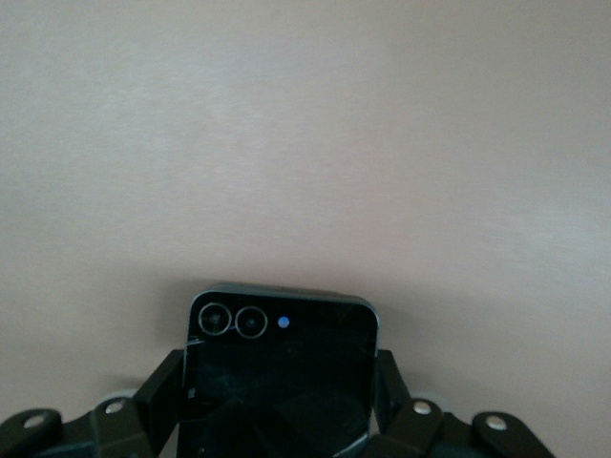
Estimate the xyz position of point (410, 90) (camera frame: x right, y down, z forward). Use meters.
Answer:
(0.047, -0.064, 0.167)

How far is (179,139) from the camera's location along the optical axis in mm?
157

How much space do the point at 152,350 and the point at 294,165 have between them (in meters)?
0.100

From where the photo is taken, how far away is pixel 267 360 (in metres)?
0.138

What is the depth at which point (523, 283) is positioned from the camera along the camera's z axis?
0.574 feet

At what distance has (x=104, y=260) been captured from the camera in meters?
0.154

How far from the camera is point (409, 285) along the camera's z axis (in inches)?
6.63

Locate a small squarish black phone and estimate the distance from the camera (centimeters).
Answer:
(281,367), 13.8 centimeters

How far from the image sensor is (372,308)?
0.144 meters

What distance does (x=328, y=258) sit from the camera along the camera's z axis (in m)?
0.164

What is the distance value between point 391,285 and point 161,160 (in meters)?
0.114

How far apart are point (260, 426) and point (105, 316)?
7.9 centimetres

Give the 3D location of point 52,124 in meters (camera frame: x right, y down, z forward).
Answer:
(-0.105, -0.044, 0.151)

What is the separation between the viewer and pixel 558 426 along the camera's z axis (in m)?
0.178

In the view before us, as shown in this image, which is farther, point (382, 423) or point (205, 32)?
point (205, 32)

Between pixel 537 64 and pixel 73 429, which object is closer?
pixel 73 429

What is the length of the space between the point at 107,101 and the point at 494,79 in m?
0.173

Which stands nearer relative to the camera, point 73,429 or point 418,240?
point 73,429
